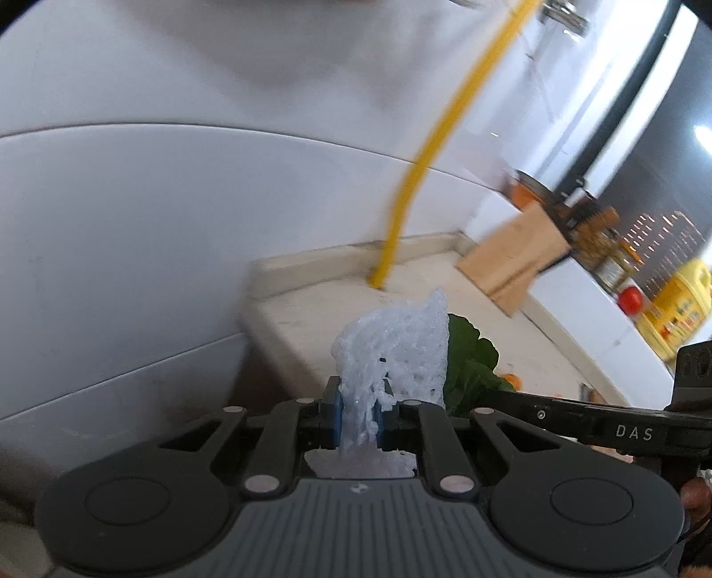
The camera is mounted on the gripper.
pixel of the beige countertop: column 512, row 338
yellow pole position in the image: column 427, row 147
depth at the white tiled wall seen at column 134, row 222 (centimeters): 17
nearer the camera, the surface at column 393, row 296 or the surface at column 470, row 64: surface at column 470, row 64
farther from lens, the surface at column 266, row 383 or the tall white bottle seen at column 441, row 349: Not in view
